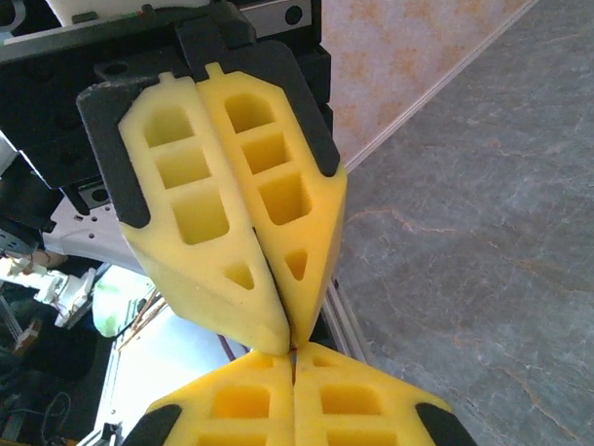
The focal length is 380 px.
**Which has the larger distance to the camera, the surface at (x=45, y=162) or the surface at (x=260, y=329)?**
the surface at (x=45, y=162)

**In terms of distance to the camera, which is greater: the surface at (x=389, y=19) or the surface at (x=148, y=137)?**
the surface at (x=389, y=19)

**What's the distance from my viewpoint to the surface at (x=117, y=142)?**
about 3.2 inches

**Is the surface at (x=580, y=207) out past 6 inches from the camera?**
yes

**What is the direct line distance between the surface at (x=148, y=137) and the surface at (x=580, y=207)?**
about 16.3 inches

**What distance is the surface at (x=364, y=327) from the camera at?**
about 18.1 inches

